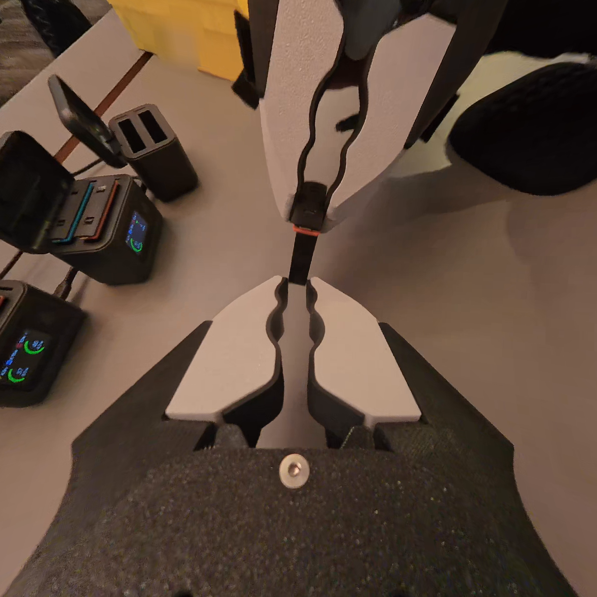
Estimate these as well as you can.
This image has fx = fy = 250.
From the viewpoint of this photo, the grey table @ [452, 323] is 178 millimeters away.
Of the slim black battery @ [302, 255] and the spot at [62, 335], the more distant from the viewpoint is the spot at [62, 335].
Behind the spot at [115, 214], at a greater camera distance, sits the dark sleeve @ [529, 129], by 41 millimeters.
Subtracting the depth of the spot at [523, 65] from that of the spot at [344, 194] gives -172 millimeters.
